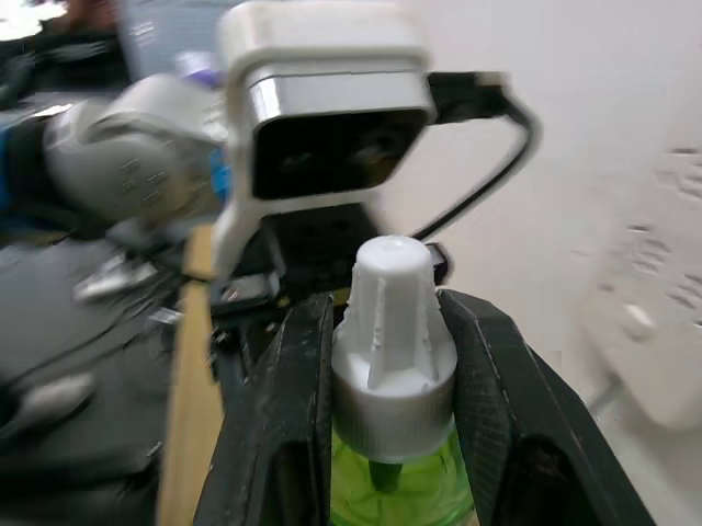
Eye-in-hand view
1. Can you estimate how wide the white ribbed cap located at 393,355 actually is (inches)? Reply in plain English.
The real width of the white ribbed cap located at 393,355 is roughly 0.9 in.
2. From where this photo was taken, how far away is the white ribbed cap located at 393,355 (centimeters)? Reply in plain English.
The white ribbed cap located at 393,355 sits 7.8 cm from the camera.
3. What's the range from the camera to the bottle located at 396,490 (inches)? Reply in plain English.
The bottle located at 396,490 has a depth from the camera of 4.0 in.
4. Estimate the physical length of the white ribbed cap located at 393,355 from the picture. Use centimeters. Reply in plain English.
Measured along its longest side, the white ribbed cap located at 393,355 is about 4.4 cm.
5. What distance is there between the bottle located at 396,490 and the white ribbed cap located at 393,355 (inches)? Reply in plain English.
distance from the bottle located at 396,490 to the white ribbed cap located at 393,355 is roughly 1.8 in
